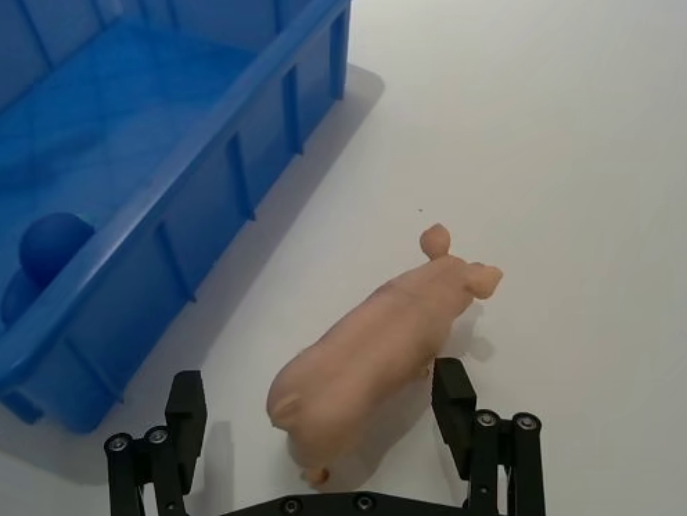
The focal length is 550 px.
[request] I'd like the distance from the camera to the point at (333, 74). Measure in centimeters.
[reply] 27.6
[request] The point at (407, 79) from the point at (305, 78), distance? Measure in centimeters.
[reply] 8.9
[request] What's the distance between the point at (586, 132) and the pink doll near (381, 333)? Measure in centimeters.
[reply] 19.2
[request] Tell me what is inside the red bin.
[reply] The bin is blue, not red, and it has round blue objects inside.
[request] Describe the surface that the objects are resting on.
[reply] A plain white surface
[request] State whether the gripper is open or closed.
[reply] Open
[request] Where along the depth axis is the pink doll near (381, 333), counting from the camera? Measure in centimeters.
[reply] 16.4
